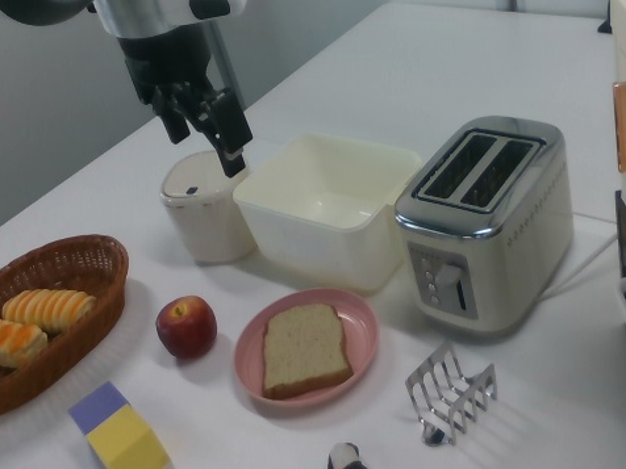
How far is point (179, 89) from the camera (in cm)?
73.7
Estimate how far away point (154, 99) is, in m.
0.779
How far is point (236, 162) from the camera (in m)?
0.769
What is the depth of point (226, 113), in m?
0.719
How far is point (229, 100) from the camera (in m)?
0.716
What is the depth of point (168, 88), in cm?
75.3
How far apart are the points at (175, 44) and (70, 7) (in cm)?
12.1
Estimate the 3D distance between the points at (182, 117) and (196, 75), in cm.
12.3
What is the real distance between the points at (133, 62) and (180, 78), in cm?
4.3
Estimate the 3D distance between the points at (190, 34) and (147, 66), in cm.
4.6
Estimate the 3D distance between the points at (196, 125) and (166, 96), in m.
0.050
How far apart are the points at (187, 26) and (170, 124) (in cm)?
15.4
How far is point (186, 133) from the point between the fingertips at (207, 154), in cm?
4.4
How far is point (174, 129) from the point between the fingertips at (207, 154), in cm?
4.7
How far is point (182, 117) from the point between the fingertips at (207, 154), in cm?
5.0
